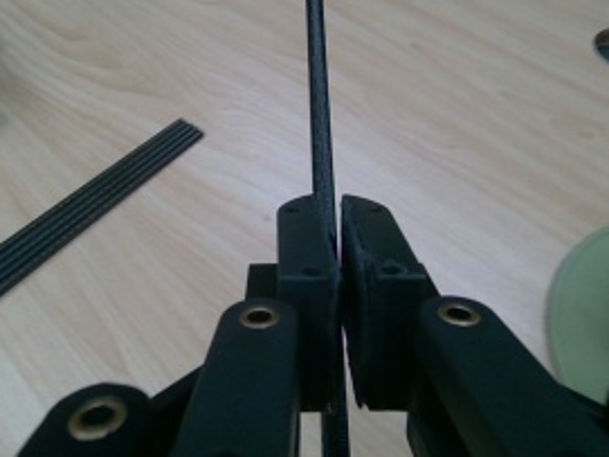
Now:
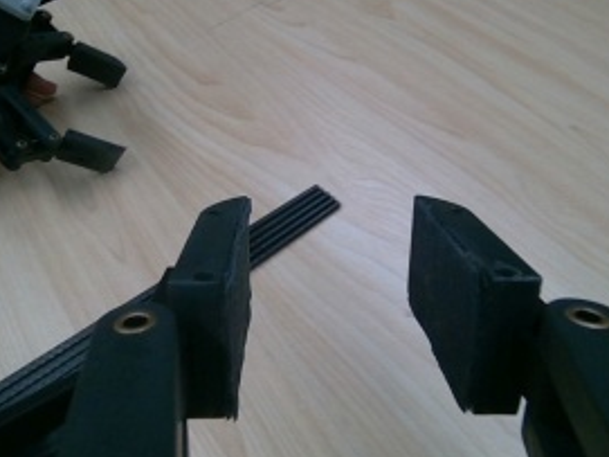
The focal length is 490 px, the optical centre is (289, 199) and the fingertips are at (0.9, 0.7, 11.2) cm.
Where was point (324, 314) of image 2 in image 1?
[190, 228]
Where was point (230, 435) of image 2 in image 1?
[103, 339]
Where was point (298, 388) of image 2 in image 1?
[166, 293]
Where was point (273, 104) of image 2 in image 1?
[139, 52]
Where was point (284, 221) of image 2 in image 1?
[150, 153]
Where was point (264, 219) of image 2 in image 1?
[131, 154]
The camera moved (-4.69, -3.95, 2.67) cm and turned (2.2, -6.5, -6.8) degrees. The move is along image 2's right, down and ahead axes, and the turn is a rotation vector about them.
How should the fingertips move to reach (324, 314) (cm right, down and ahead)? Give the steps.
Same point in image 1: (190, 228)
Lens distortion: small
Without the rotation = (190, 228) rotated by (-2.2, 6.5, 6.8) degrees = (243, 238)
Parallax in x = 243 - 324 = -81 px
Pixels from centre = 243 - 289 = -46 px
Depth = (focal length * move right - pixels from centre * move ahead) / parallax = (490 * (-4.69) - (-46) * 2.67) / (-81) = (-2298.1 - (-122.82)) / (-81) = -2175.28 / (-81) = 26.9 cm
Right of the camera = (x - centre x) * depth / focal length = (324 - 289) * 26.9 / 490 = 1.9 cm
Down from the camera = (y - centre y) * depth / focal length = (314 - 199) * 26.9 / 490 = 6.3 cm
Offset = (right, down, depth) - fingertips = (1.9, 6.3, 26.9) - (0.9, 0.7, 11.2) = (1.0, 5.6, 15.7) cm
Between the fingers? no
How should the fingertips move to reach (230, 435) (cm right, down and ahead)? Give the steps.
Same point in image 1: (103, 339)
Lens distortion: small
Without the rotation = (103, 339) rotated by (-2.2, 6.5, 6.8) degrees = (147, 335)
Parallax in y = 335 - 435 = -100 px
Pixels from centre = 335 - 199 = 136 px
Depth = (focal length * move down - pixels from centre * move ahead) / parallax = (490 * (-3.95) - 136 * 2.67) / (-100) = (-1935.5 - 363.12) / (-100) = -2298.62 / (-100) = 23.0 cm
Right of the camera = (x - centre x) * depth / focal length = (230 - 289) * 23.0 / 490 = -2.8 cm
Down from the camera = (y - centre y) * depth / focal length = (435 - 199) * 23.0 / 490 = 11.1 cm
Offset = (right, down, depth) - fingertips = (-2.8, 11.1, 23.0) - (0.9, 0.7, 11.2) = (-3.7, 10.4, 11.8) cm
Between the fingers? no
